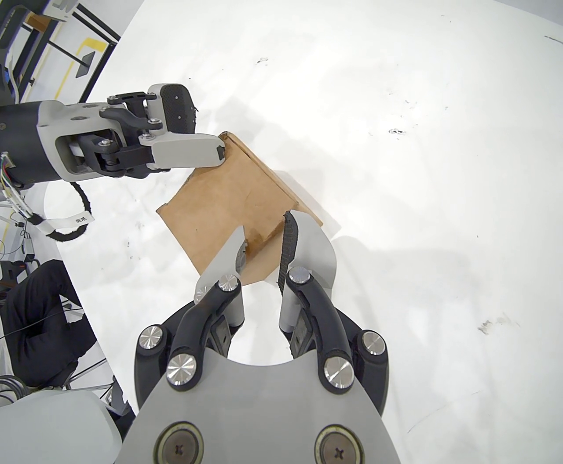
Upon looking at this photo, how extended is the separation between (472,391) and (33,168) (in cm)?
33.2

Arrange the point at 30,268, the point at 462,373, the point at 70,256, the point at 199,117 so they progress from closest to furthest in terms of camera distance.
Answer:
the point at 462,373 → the point at 199,117 → the point at 70,256 → the point at 30,268

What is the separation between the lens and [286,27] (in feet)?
0.755

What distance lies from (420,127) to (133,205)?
36.1cm

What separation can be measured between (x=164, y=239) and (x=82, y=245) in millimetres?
211

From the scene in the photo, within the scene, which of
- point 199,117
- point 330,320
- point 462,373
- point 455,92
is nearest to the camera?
point 330,320

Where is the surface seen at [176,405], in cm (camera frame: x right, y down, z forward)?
(-2.3, 4.5, 5.2)

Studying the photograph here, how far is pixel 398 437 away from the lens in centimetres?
14.1

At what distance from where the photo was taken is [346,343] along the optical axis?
6.4 cm

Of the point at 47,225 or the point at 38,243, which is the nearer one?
the point at 47,225

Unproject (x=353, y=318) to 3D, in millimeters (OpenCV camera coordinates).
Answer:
(69, 75, 167)

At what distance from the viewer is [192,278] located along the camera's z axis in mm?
246

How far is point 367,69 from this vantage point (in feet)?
0.606

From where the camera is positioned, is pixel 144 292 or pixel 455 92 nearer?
pixel 455 92

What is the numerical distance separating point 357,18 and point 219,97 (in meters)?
0.173

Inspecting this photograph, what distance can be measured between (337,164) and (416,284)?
4.57 inches

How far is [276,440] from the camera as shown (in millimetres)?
46

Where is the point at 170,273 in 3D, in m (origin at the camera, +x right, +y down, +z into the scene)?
(-0.120, 0.058, 0.264)

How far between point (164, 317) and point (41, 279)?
36.90 inches

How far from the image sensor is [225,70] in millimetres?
263

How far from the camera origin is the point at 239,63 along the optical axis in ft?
0.836

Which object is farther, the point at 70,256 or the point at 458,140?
the point at 70,256

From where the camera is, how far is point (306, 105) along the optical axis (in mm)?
208
